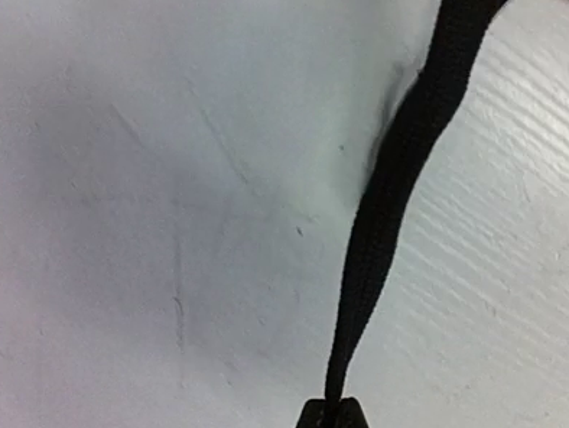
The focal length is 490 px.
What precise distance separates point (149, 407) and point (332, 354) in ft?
0.281

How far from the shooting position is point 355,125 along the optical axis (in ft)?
0.490

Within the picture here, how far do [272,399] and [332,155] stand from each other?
0.322 ft

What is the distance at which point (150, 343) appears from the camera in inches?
7.35

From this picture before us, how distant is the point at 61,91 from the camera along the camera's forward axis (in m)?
0.164

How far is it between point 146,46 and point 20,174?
0.246 feet

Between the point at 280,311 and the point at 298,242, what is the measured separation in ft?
0.089

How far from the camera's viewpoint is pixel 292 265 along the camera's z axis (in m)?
0.166

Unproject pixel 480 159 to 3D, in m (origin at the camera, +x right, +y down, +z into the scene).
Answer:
(0.061, -0.016, 0.145)

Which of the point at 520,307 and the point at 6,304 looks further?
the point at 6,304

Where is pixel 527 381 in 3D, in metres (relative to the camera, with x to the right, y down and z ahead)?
(0.090, 0.066, 0.164)

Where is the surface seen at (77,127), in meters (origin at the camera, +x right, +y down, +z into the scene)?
(-0.076, -0.030, 0.167)

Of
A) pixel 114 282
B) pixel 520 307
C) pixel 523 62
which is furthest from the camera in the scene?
pixel 114 282

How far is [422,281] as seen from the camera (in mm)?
160

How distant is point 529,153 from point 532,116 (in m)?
0.012

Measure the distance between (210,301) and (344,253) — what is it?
0.052 meters

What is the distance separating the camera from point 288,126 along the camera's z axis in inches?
6.03

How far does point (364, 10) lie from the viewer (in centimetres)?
13.9

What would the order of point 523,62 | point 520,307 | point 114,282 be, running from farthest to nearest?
point 114,282, point 520,307, point 523,62

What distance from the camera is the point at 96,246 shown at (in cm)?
17.9

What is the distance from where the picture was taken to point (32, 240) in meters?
0.185
